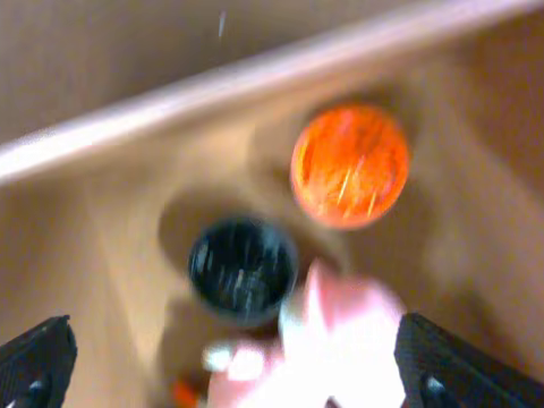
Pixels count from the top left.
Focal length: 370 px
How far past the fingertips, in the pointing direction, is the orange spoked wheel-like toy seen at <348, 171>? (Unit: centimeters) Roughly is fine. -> 8
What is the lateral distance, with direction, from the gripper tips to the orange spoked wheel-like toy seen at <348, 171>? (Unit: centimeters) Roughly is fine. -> 5 right
